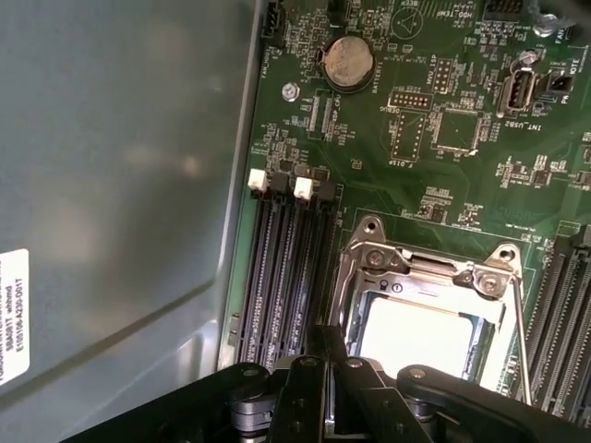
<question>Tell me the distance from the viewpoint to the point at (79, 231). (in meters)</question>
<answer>0.090 m</answer>
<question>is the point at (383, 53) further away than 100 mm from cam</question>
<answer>yes</answer>
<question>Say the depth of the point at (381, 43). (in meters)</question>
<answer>0.150 m</answer>
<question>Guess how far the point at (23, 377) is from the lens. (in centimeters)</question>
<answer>8.3 cm</answer>
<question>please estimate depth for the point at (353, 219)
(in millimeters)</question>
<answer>162 mm</answer>
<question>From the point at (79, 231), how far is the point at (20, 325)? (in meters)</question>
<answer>0.024 m</answer>
